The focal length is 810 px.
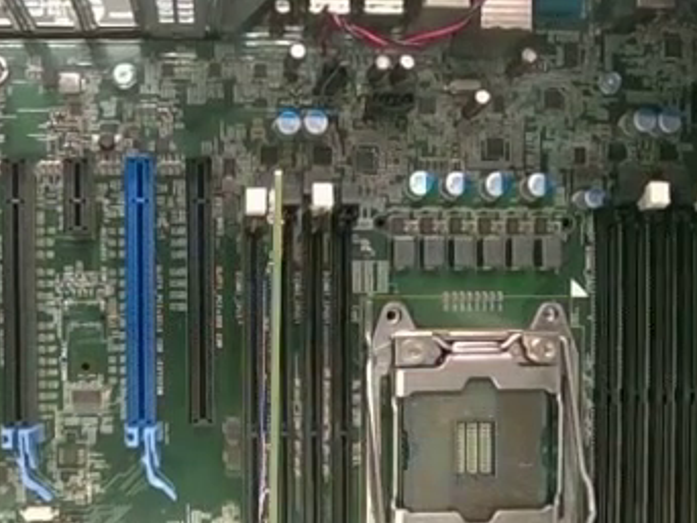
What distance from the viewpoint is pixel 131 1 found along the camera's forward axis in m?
0.247

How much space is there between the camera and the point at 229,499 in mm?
270

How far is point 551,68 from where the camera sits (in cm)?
30.3

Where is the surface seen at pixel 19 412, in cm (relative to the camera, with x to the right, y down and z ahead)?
(-10.9, 5.0, 25.3)

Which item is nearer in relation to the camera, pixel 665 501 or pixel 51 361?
pixel 51 361

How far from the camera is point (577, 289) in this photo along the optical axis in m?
0.299

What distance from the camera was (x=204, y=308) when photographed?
272 millimetres

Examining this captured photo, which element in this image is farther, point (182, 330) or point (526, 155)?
point (526, 155)

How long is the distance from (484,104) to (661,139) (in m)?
0.070

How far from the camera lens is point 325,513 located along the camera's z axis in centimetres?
27.4

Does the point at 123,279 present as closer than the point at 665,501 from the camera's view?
Yes

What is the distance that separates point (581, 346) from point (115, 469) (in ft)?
0.559

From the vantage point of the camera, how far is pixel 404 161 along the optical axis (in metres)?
0.291

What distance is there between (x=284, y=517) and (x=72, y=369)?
89 mm

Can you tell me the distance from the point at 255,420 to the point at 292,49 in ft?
0.410

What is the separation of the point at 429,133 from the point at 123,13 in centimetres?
11.1

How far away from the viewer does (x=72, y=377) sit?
0.263m

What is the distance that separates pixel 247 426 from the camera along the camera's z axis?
0.890ft

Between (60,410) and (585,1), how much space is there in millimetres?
232

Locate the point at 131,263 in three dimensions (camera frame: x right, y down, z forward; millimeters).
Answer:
(-73, 1, 264)

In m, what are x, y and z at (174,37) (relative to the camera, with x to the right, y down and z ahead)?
(-0.060, -0.077, 0.279)
